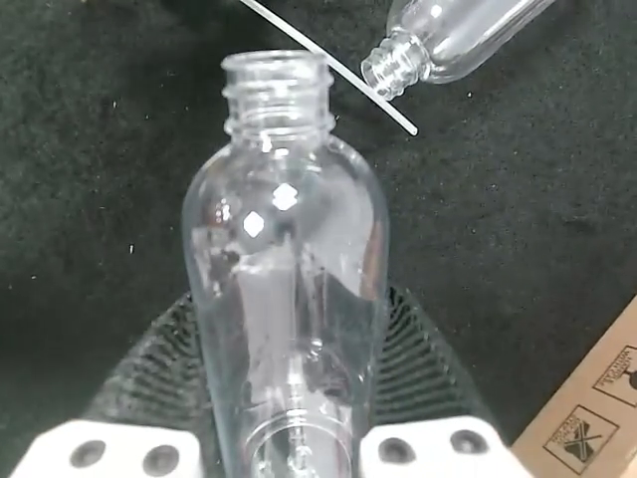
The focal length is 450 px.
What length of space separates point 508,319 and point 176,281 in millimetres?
144

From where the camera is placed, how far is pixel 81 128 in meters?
0.186

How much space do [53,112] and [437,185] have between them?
0.164 metres

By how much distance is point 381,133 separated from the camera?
0.195 meters

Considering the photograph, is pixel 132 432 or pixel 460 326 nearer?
pixel 132 432

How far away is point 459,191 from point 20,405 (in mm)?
204

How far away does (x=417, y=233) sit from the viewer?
0.641ft

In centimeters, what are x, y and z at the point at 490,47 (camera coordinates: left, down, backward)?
(-7.0, -7.4, -18.0)

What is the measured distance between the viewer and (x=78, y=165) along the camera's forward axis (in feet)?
0.611

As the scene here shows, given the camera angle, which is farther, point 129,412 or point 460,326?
point 460,326

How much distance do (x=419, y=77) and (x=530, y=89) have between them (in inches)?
2.34

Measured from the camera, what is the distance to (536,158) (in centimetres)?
20.0

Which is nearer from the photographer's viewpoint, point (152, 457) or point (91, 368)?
point (152, 457)

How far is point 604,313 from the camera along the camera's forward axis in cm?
20.1

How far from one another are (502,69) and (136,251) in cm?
17.5

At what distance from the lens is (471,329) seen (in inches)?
7.74

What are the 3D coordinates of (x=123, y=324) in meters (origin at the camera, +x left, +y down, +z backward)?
(0.078, 0.037, -0.187)

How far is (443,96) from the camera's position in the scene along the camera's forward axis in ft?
0.645

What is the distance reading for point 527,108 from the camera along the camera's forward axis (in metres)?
0.199

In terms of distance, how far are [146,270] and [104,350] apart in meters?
0.037

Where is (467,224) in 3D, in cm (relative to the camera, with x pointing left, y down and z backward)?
(-6.7, -0.4, -19.7)
